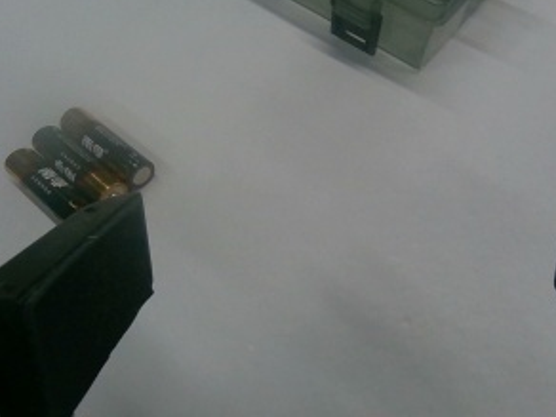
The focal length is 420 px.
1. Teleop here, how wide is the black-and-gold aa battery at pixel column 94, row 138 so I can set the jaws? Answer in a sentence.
I'd estimate 0.5 inches.
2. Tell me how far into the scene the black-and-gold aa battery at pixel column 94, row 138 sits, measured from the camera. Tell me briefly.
Around 7.2 inches.
